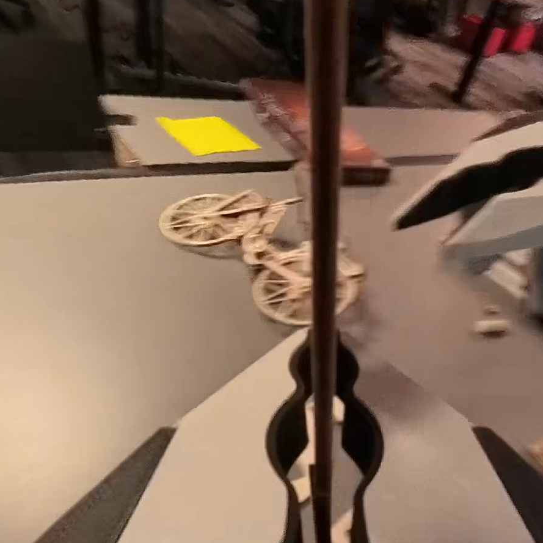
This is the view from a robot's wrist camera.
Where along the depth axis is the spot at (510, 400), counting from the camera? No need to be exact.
0.33 m

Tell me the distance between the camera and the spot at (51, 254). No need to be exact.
0.37 m

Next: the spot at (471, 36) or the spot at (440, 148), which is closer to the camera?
The spot at (440, 148)

